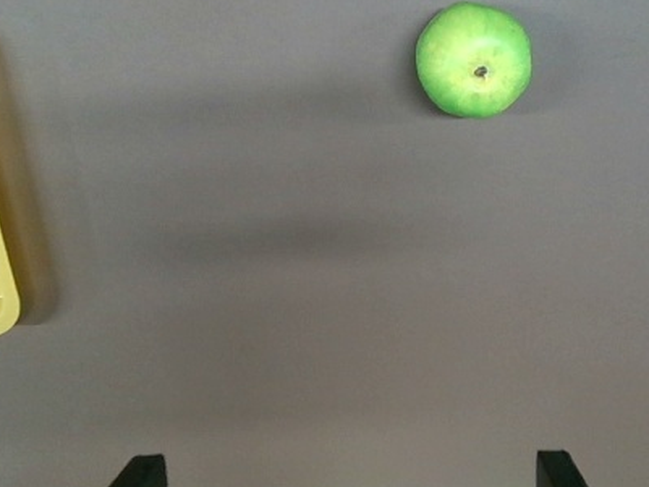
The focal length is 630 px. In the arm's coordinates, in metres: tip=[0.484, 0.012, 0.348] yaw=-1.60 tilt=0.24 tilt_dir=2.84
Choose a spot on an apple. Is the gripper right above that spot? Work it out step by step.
Apple: pixel (475, 63)
Where the gripper would land: (405, 159)
Gap right in the picture ≈ 0.047 m
Gap up in the picture ≈ 0.078 m
Picture right, in the arm's axes = (cos(yaw), sin(yaw)) = (cos(-1.60), sin(-1.60)) = (-0.029, -1.000)
Picture up, in the arm's axes = (-sin(yaw), cos(yaw)) = (1.000, -0.029)
Move = gap right × picture right + gap up × picture up = 0.047 × (-0.029, -1.000) + 0.078 × (1.000, -0.029) = (0.077, -0.049) m
Target = tip + move = (0.484, 0.012) + (0.077, -0.049) = (0.561, -0.037) m
Length of the move = √(0.077² + (-0.049)²) = 0.091 m
Lined up (within 0.02 m)? 0.091 ≥ 0.02, so no
